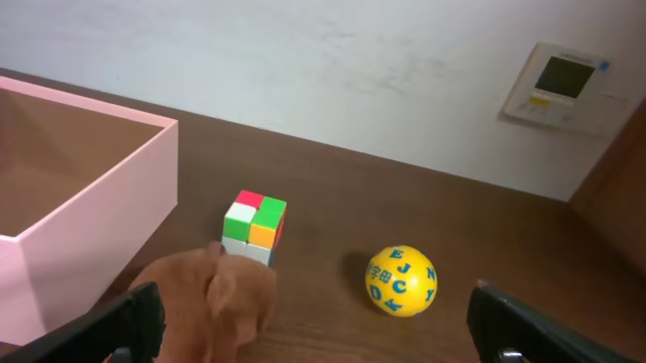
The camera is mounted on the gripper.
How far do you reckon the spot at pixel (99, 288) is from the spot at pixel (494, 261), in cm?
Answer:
43.8cm
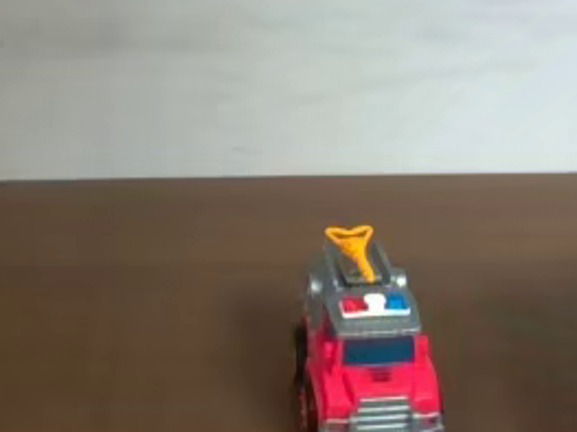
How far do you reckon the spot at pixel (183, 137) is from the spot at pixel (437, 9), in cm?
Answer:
23.0cm
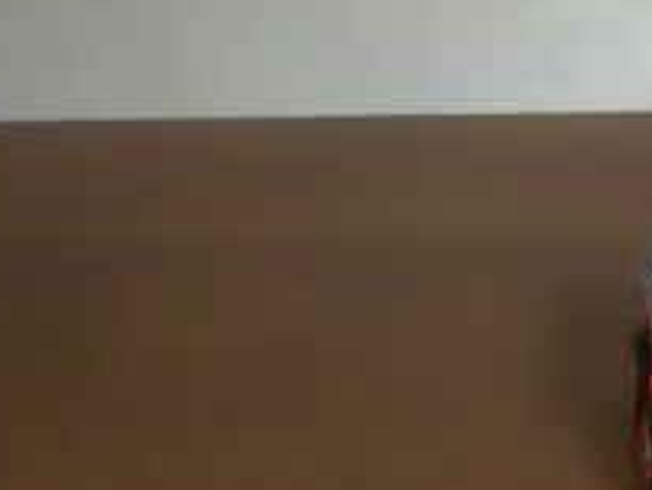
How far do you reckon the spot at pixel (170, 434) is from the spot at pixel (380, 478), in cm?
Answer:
8.8cm
